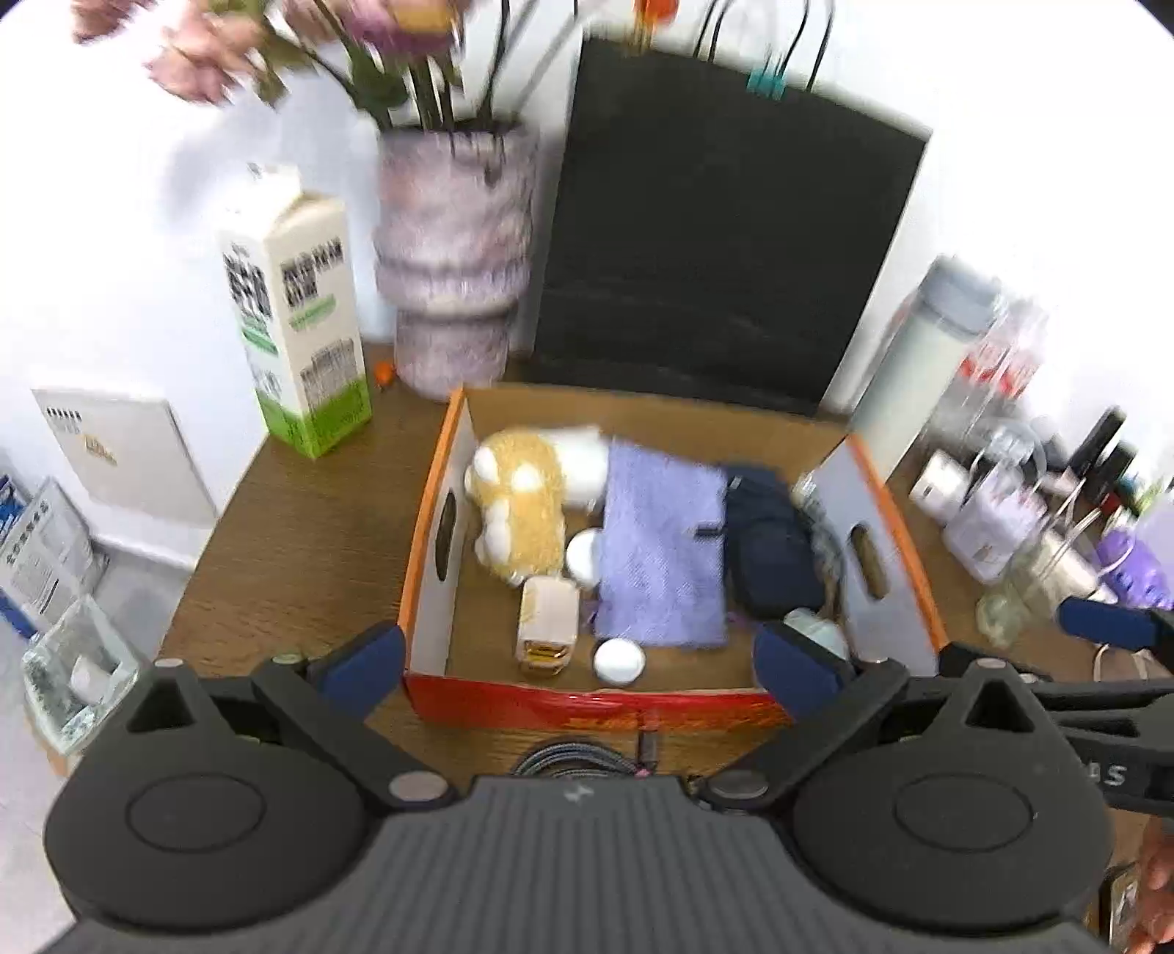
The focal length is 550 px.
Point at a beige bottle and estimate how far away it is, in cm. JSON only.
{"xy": [547, 624], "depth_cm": 30.9}
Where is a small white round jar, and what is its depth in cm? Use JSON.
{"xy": [618, 661], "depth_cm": 32.9}
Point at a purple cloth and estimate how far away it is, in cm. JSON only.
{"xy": [661, 551], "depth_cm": 37.2}
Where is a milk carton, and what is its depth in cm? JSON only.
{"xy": [298, 323], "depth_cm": 33.3}
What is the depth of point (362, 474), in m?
0.418
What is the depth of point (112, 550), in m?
1.044
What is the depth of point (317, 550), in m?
0.365
